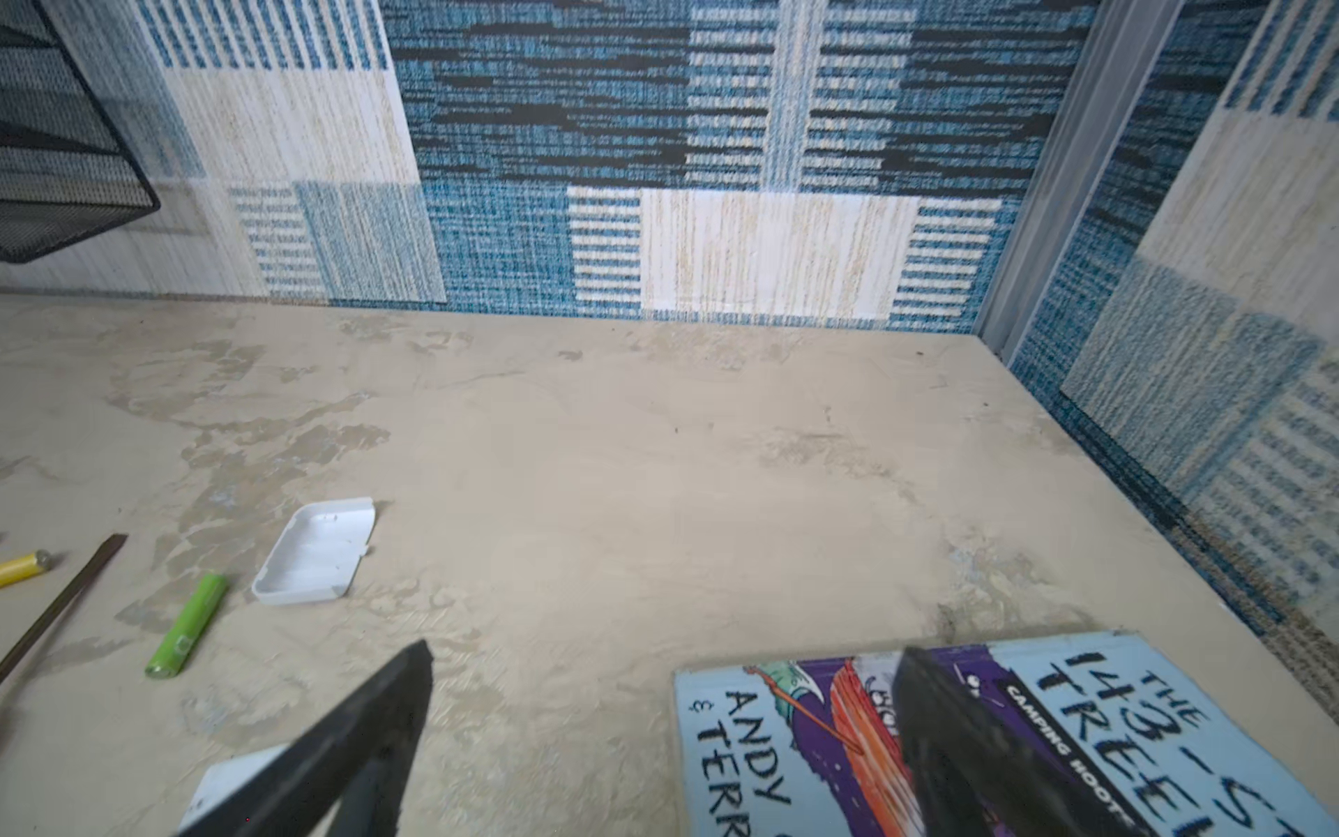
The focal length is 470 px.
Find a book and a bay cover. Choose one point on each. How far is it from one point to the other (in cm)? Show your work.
Book: pixel (818, 747), depth ≈ 16.0 cm
Bay cover: pixel (314, 552), depth ≈ 24.1 cm
Offset in the image plane ≈ 23.3 cm
Depth offset = 24.1 - 16.0 = 8.1 cm
Distance = sqrt(offset in the image plane^2 + depth offset^2) = sqrt(23.3^2 + 8.1^2) = 24.7 cm
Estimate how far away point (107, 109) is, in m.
0.434
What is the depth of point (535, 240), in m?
0.472
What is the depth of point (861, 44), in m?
0.373
